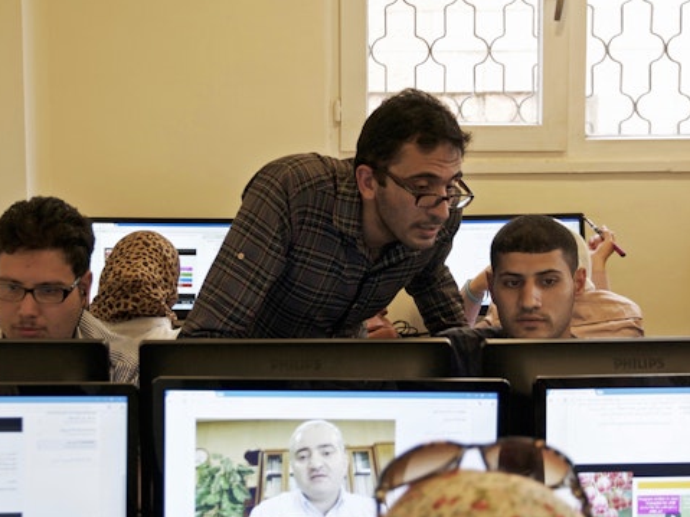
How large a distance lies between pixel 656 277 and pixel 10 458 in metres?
3.23

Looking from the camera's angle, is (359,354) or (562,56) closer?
(359,354)

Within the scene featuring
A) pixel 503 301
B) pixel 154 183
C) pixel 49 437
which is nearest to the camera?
pixel 49 437

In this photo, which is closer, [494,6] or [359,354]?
[359,354]

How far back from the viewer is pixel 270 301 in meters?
2.41

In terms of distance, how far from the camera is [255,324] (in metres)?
2.39

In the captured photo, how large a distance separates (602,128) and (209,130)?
1558mm

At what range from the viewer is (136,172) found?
411 cm

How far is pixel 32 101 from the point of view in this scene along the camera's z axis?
375 centimetres

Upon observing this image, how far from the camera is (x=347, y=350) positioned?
1650mm

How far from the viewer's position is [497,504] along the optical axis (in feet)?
2.00

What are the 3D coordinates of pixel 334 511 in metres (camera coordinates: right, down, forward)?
(-0.01, 0.36, 1.51)

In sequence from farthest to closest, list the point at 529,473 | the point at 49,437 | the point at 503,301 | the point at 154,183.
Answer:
the point at 154,183 → the point at 503,301 → the point at 49,437 → the point at 529,473

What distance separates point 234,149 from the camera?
411 cm

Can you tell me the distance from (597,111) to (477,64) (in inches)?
20.2

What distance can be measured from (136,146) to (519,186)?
4.90ft

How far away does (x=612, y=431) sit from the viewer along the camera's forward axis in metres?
1.54

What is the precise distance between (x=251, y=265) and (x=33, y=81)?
186 centimetres

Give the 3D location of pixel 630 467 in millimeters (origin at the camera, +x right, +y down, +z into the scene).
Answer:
(406, 298, 1547)

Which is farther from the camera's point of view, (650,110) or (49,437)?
(650,110)

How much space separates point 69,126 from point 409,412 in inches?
114

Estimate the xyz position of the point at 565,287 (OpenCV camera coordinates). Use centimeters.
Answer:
(48, 6, 236)

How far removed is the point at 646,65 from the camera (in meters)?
4.29
